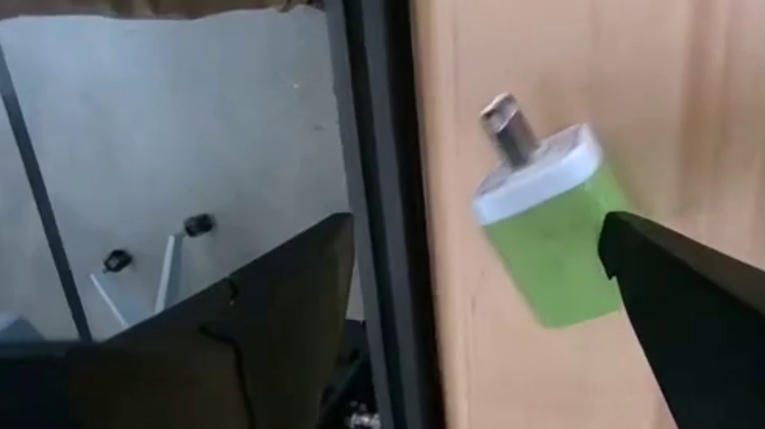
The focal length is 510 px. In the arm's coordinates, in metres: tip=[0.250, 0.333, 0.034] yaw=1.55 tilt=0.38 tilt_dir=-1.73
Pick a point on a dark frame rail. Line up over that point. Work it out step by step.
Dark frame rail: pixel (362, 105)
Spot straight below the gripper: (505, 211)
Error right in the image ~ -0.053 m
Error up in the image ~ 0.015 m
Image right, in the arm's axes = (cos(yaw), sin(yaw)) = (cos(1.55), sin(1.55)) = (0.021, 1.000)
Image up, in the arm's axes = (-sin(yaw), cos(yaw)) = (-1.000, 0.021)
Move = error right * image right + error up * image up = -0.053 * (0.021, 1.000) + 0.015 * (-1.000, 0.021) = (-0.016, -0.053) m
New position = tip + move = (0.250, 0.333) + (-0.016, -0.053) = (0.234, 0.280) m
Distance to move = sqrt((-0.016)**2 + (-0.053)**2) = 0.055 m
Lined up already (within 0.02 m)? 0.055 >= 0.02, so no
